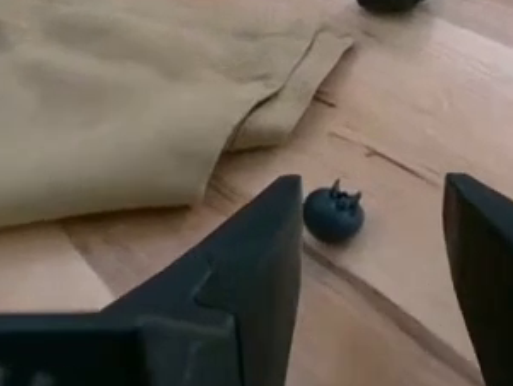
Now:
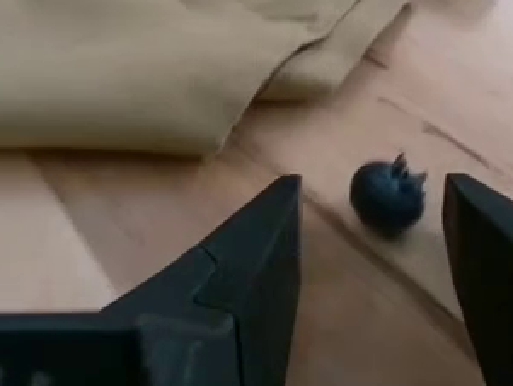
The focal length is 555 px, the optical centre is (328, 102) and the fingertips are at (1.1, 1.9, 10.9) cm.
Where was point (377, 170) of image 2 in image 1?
[320, 195]
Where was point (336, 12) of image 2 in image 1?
[288, 67]
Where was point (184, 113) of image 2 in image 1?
[170, 172]
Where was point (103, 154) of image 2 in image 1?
[114, 213]
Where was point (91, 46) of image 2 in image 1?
[95, 128]
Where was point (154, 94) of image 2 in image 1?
[147, 160]
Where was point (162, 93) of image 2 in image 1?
[153, 158]
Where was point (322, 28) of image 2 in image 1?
[277, 83]
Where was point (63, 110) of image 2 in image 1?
[77, 184]
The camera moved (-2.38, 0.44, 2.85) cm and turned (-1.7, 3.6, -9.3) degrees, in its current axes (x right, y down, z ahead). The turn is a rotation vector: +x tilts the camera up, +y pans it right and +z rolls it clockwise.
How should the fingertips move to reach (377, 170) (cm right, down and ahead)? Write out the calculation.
In image 1: (320, 195)
Lens distortion: small
Corrected for the turn = (320, 195) rotated by (1.7, -3.6, 9.3) degrees = (272, 173)
Shift in x = 272 − 377 = -105 px
Pixels from centre = 272 − 328 = -56 px
Depth = (focal length × move right − pixels from centre × move ahead) ÷ shift = (555 × (-2.38) − (-56) × 2.85) ÷ (-105) = (-1320.9 − (-159.6)) ÷ (-105) = -1161.3 ÷ (-105) = 11.1 cm
Right of the camera = (x − centre x) × depth ÷ focal length = (377 − 328) × 11.1 ÷ 555 = 1.0 cm
Down from the camera = (y − centre y) × depth ÷ focal length = (170 − 102) × 11.1 ÷ 555 = 1.4 cm
Offset = (right, down, depth) − fingertips = (1.0, 1.4, 11.1) − (1.1, 1.9, 10.9) = (-0.1, -0.5, 0.2) cm
Would closing now pinch that exact spot? yes
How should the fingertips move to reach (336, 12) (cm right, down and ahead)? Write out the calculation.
In image 1: (288, 67)
Lens distortion: small
Corrected for the turn = (288, 67) rotated by (1.7, -3.6, 9.3) degrees = (260, 41)
Shift in x = 260 − 336 = -76 px
Pixels from centre = 260 − 328 = -68 px
Depth = (focal length × move right − pixels from centre × move ahead) ÷ shift = (555 × (-2.38) − (-68) × 2.85) ÷ (-76) = (-1320.9 − (-193.8)) ÷ (-76) = -1127.1 ÷ (-76) = 14.8 cm
Right of the camera = (x − centre x) × depth ÷ focal length = (336 − 328) × 14.8 ÷ 555 = 0.2 cm
Down from the camera = (y − centre y) × depth ÷ focal length = (12 − 102) × 14.8 ÷ 555 = -2.4 cm
Offset = (right, down, depth) − fingertips = (0.2, -2.4, 14.8) − (1.1, 1.9, 10.9) = (-0.9, -4.3, 3.9) cm
Would closing now pinch that exact spot? no
